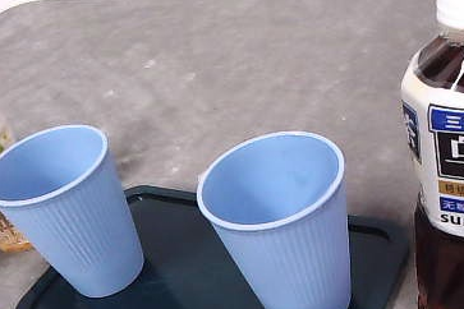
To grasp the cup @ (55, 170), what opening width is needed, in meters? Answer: 0.073 meters or so.
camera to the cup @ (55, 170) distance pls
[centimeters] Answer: Close to 41.6 centimeters.
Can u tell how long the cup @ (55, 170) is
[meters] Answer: Probably 0.122 meters.
